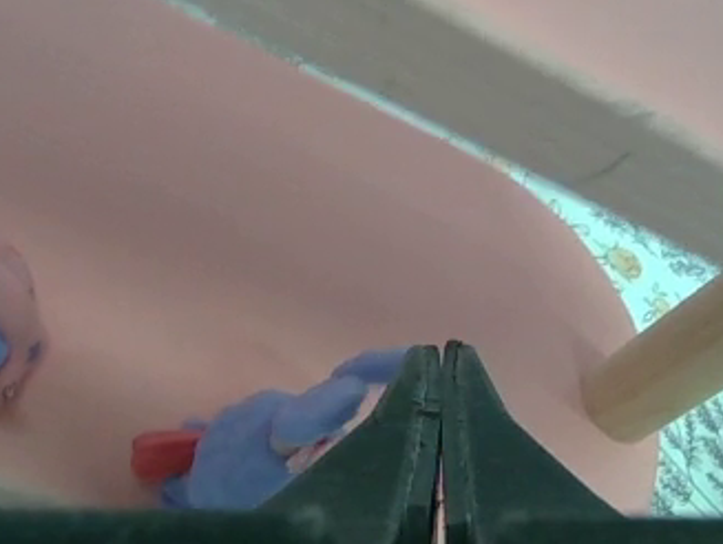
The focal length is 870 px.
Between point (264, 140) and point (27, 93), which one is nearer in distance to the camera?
point (27, 93)

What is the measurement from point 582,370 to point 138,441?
0.525ft

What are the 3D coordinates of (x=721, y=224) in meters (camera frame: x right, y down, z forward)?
(0.044, -0.006, 0.103)

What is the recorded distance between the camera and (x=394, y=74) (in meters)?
0.096

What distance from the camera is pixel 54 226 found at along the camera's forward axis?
24.8 cm

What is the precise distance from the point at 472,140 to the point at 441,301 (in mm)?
194

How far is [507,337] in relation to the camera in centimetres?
29.6

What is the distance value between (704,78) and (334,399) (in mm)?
91

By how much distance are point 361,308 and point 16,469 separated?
4.33 inches

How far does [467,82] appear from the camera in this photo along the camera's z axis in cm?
9.4

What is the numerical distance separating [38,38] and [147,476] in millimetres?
150

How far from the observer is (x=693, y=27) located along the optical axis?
110 mm

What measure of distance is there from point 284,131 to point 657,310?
191 mm

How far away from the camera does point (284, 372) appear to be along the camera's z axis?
253 mm

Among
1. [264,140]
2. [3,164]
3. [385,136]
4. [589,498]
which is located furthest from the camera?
[385,136]

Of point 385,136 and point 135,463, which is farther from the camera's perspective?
point 385,136

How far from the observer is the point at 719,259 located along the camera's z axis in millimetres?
108

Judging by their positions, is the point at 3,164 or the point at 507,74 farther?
the point at 3,164

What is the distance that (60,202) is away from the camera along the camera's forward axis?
0.253m

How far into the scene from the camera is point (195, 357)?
9.62 inches

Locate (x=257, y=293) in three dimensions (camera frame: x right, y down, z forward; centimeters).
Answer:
(-3.0, 0.6, 26.4)

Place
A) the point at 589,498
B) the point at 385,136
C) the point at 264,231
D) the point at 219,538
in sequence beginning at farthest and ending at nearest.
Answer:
the point at 385,136 > the point at 264,231 > the point at 589,498 > the point at 219,538

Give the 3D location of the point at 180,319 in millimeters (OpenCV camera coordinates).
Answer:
(-50, 13, 248)
